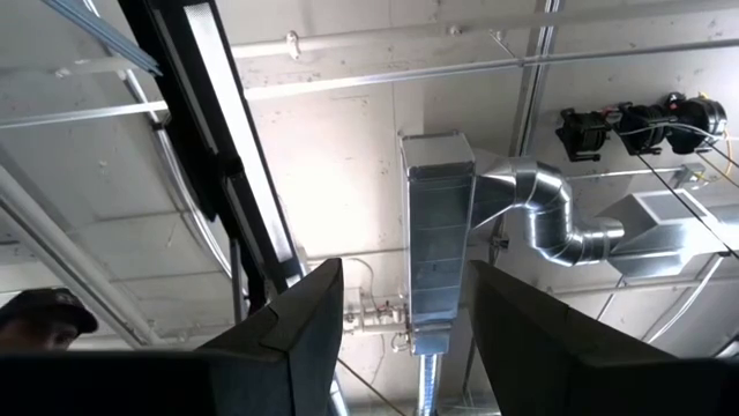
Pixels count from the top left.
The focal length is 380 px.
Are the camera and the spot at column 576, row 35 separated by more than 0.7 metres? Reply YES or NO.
YES

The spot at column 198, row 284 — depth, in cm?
~242.4 centimetres

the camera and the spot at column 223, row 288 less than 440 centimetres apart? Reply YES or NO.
YES

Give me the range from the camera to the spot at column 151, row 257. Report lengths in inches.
~88.2 inches

